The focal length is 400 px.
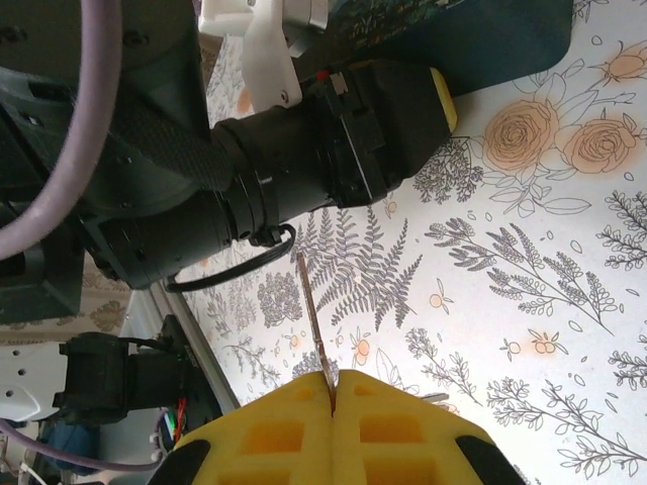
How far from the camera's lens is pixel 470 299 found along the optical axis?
0.221 metres

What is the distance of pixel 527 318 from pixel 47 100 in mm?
209

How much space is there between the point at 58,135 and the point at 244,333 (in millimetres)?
320

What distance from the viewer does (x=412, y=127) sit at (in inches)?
7.76

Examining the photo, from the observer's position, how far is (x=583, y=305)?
0.178 metres

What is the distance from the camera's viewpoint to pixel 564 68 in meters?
0.201

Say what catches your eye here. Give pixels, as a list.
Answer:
- key [311, 318]

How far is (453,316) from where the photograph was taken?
22.7cm

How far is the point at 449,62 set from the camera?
0.201 meters

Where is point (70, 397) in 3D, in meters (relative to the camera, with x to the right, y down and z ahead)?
(-0.244, 0.148, 0.372)

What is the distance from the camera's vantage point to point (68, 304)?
158 millimetres

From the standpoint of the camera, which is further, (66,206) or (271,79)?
(271,79)

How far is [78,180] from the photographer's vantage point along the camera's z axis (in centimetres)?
9.4

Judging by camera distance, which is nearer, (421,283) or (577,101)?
(577,101)

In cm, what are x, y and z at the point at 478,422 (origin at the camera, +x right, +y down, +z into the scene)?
(8.0, 9.5, 20.6)

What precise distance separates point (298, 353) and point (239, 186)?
198mm

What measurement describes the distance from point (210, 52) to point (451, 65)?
55.3 centimetres

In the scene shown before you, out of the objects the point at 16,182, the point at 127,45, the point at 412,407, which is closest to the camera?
the point at 412,407
